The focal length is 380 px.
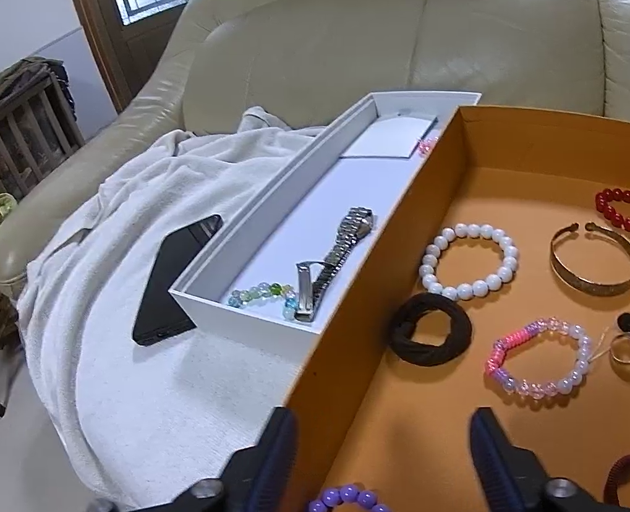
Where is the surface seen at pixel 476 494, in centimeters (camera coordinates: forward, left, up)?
(13.1, -6.8, -10.4)

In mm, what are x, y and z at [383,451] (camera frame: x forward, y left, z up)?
(164, -31, -94)

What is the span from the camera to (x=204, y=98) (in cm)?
65.1

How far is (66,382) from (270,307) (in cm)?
24.6

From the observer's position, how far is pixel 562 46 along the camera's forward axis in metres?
0.336

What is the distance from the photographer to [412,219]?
0.219 metres

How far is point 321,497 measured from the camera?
0.152 m

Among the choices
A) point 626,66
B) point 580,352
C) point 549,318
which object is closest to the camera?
point 580,352

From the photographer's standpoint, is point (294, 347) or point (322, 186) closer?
point (294, 347)

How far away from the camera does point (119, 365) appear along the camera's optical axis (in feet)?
0.928

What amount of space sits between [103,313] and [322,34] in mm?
470

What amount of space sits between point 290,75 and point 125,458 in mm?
523

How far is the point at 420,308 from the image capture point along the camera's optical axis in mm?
208

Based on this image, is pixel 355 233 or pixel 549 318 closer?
pixel 549 318

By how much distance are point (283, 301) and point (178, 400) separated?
0.331 ft

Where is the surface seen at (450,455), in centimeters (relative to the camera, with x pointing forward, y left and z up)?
(14.9, -6.1, -9.1)

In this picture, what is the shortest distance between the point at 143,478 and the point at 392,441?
182mm

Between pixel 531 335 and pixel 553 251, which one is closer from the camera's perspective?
pixel 531 335

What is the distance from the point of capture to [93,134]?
6.984 feet

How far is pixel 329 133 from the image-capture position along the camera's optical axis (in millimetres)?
377

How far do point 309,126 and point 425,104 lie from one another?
178 mm

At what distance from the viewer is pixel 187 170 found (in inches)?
18.12

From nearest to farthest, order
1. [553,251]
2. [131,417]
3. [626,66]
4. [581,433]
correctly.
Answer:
1. [581,433]
2. [553,251]
3. [131,417]
4. [626,66]
